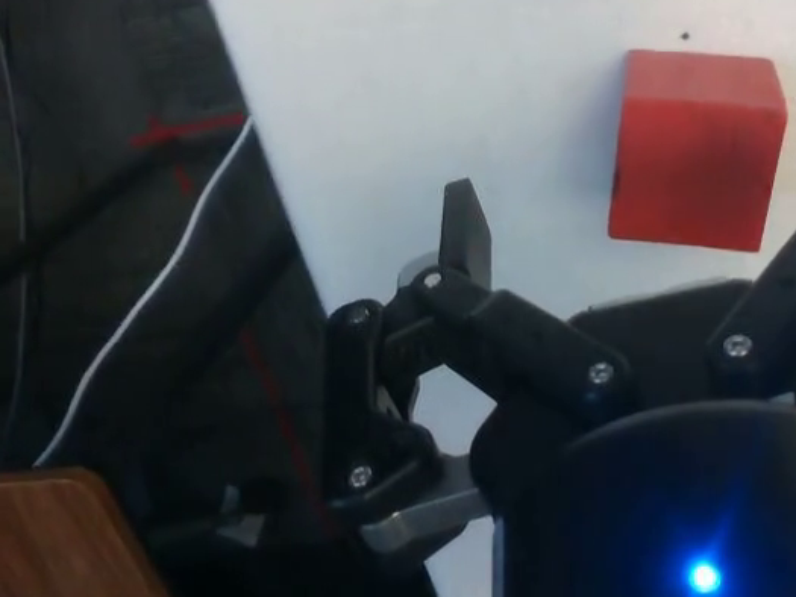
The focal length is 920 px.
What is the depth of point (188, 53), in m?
1.226
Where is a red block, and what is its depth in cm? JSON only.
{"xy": [698, 150], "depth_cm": 28.2}
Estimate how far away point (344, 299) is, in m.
0.395
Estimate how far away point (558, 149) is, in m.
0.343
